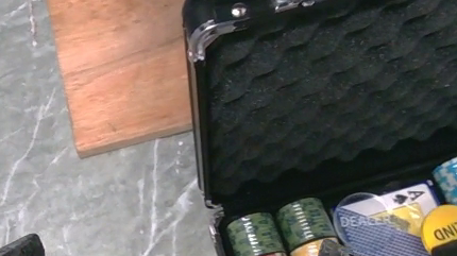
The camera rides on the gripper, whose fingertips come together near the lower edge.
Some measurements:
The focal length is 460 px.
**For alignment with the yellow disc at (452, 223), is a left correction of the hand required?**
no

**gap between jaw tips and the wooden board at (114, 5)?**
The gap between the jaw tips and the wooden board at (114, 5) is about 16.7 in.

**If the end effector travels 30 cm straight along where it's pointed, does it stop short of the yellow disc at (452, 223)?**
no

